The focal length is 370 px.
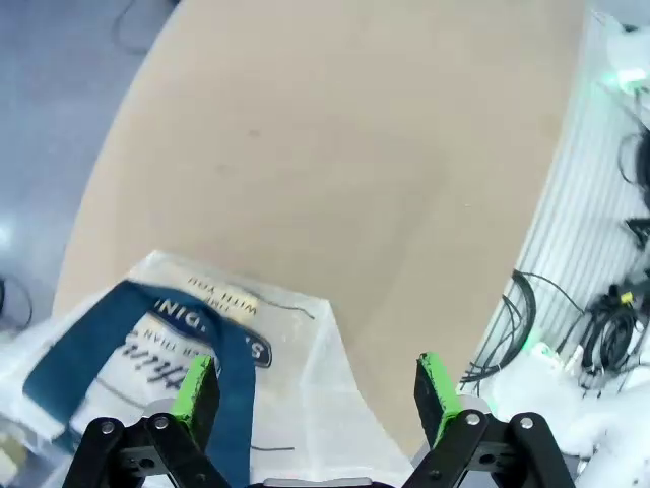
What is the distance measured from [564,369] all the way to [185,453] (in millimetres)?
748

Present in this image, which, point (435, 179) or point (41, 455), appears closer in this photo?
point (435, 179)

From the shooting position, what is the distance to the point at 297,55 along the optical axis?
1.416 ft

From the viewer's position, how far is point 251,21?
420 mm

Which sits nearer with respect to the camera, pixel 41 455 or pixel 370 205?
pixel 370 205

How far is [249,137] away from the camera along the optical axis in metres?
0.438

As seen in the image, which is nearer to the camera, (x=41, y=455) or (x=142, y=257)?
(x=142, y=257)

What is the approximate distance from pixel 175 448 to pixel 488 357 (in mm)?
685

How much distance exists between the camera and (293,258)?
1.507 ft

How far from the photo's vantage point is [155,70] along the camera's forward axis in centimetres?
41.6

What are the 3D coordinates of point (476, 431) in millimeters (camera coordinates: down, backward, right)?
(51, -88, 43)

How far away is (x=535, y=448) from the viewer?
77mm

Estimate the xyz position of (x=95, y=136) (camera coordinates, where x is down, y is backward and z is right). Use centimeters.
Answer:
(-44.9, -122.7, -91.6)

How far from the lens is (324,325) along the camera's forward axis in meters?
0.456

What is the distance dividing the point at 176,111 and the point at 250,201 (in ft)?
0.513

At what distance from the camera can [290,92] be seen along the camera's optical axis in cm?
43.7

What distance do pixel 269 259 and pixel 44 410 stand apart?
1.053 ft
